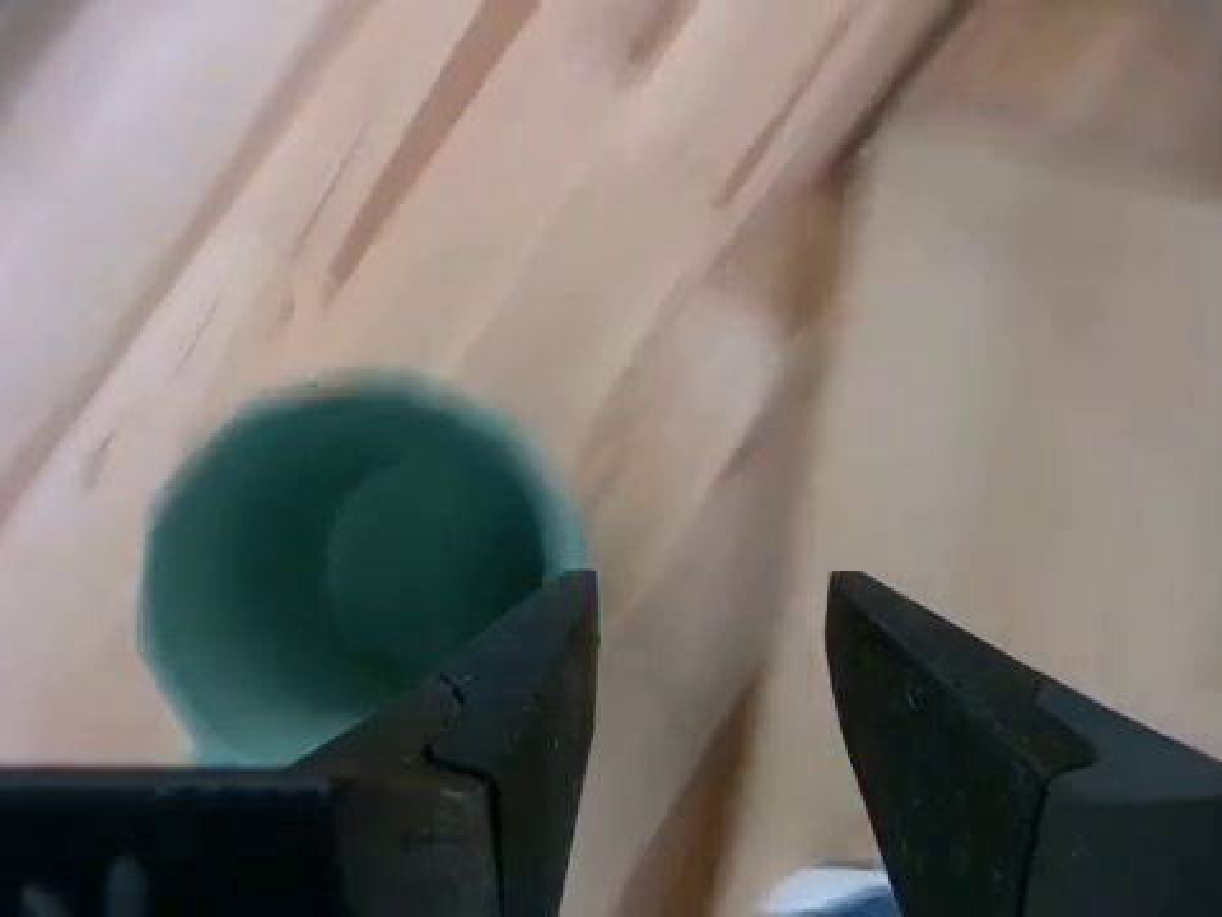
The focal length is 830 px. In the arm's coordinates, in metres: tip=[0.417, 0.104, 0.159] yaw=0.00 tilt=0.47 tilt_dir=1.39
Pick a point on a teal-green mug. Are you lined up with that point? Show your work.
Teal-green mug: at (339, 574)
Going straight down, the gripper lands at: (638, 579)
Gap right in the image ≈ -0.092 m
Gap up in the image ≈ 0.003 m
Image right, in the arm's axes = (cos(yaw), sin(yaw)) = (cos(0.00), sin(0.00)) = (1.000, 0.000)
Image up, in the arm's axes = (-sin(yaw), cos(yaw)) = (0.000, 1.000)
Move = gap right × image right + gap up × image up = -0.092 × (1.000, 0.000) + 0.003 × (0.000, 1.000) = (-0.092, 0.003) m
New position = tip + move = (0.417, 0.104) + (-0.092, 0.003) = (0.325, 0.107) m
Length of the move = √((-0.092)² + 0.003²) = 0.092 m
Lined up (within 0.02 m)? 0.092 ≥ 0.02, so no
